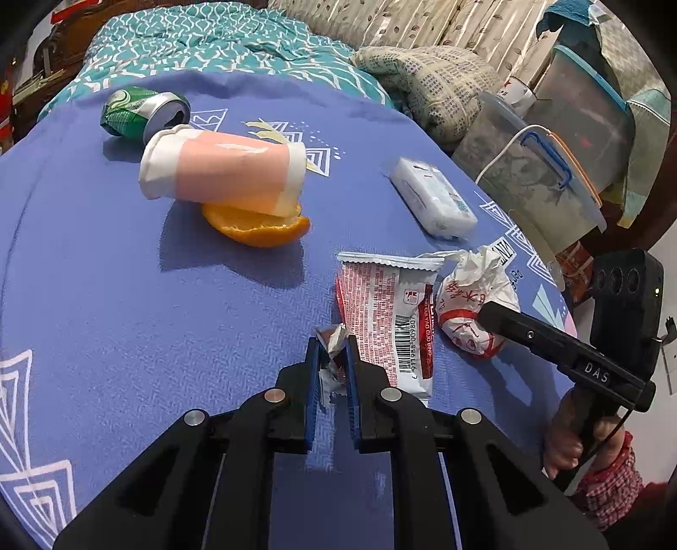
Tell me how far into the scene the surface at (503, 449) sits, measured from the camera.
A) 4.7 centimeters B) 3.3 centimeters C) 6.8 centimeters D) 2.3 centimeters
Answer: A)
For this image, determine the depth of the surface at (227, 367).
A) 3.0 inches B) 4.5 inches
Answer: B)
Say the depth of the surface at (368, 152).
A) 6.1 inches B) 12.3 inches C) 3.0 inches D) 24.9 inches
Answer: B)
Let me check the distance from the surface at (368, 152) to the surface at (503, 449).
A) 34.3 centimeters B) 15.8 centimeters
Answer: A)
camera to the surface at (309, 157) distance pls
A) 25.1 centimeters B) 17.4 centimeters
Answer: A)
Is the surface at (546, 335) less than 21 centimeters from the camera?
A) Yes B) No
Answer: A)
